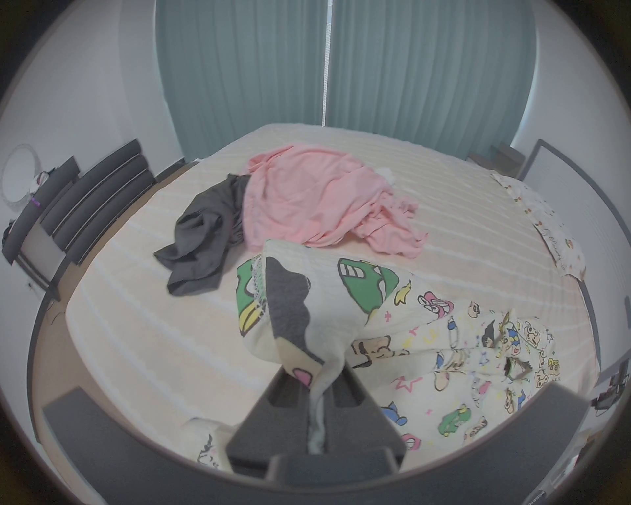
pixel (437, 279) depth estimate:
26.6 cm
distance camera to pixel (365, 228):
29.4 cm
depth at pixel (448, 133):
95.2 cm
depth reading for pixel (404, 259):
29.4 cm
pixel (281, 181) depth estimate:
29.9 cm
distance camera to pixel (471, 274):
27.3 cm
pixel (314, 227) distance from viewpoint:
28.5 cm
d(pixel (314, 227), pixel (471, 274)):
33.6 cm
